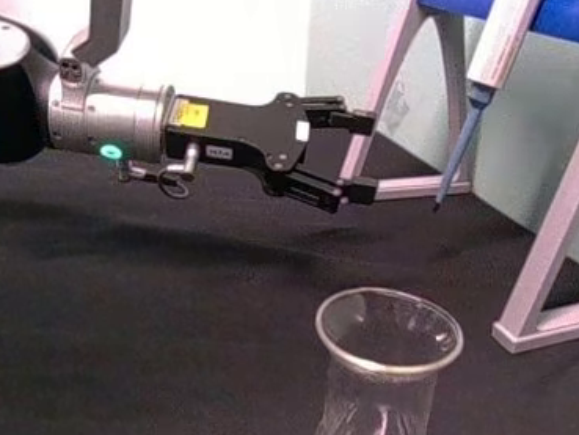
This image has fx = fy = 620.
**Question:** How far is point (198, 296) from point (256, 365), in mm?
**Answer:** Around 96 mm.

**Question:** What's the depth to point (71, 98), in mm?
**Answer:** Around 417 mm.

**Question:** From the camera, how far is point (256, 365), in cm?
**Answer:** Around 39.7 cm.

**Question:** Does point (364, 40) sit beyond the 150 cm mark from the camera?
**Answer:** No.

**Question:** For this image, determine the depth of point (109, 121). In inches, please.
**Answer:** Around 16.6 in.

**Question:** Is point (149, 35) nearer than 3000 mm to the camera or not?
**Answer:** Yes.

